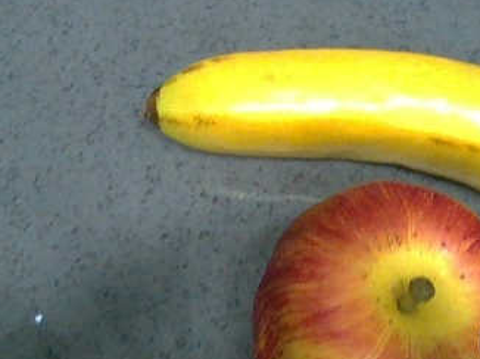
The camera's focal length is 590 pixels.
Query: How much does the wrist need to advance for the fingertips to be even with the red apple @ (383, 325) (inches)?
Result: Around 0.7 in to go.
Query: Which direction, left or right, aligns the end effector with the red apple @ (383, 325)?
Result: Confirmed: right.
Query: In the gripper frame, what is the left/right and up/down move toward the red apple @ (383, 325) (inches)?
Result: The gripper should go 1.5 in right and 1.2 in down.
